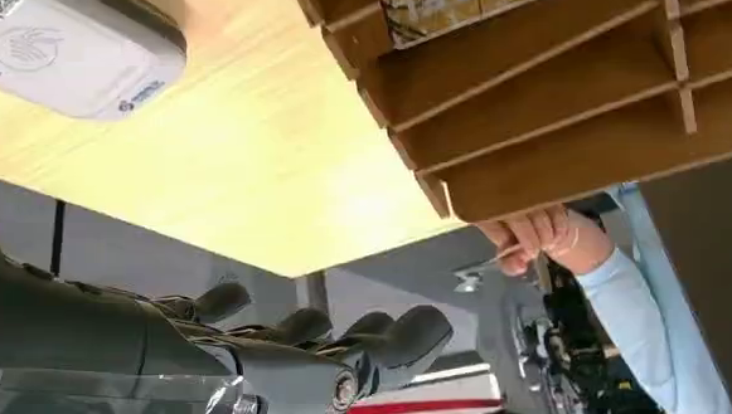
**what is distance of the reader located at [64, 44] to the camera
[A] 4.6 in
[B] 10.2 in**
B

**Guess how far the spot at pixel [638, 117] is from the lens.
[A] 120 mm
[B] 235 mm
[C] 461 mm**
B

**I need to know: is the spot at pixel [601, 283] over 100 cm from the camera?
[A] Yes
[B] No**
B

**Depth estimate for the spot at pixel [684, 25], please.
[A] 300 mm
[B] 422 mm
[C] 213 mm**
C

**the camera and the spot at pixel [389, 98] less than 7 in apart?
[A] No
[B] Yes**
A

